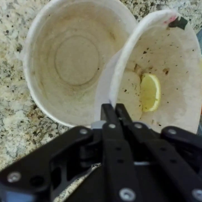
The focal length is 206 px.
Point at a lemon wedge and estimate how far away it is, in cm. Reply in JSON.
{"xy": [151, 92], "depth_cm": 23.8}
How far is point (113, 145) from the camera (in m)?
0.100
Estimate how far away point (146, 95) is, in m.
0.242
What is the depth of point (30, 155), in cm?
9.8
